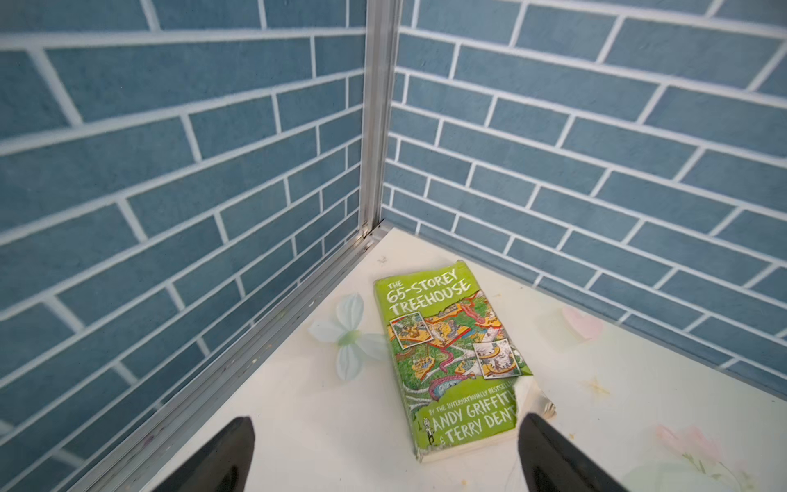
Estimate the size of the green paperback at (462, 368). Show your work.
Real span ≈ 19.4 cm
Edges: (437, 269), (481, 444)
Span in pixels = sqrt((481 - 437)^2 + (444 - 269)^2) = 180 px
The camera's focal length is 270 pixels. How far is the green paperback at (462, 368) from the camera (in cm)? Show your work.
Depth = focal length * real span / span in pixels = 270 * 19.4 / 180 = 29.1 cm
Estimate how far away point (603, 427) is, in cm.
28.4
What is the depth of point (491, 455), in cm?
25.4
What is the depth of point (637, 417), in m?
0.30
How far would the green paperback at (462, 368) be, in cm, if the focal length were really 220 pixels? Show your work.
Depth = focal length * real span / span in pixels = 220 * 19.4 / 180 = 23.7 cm
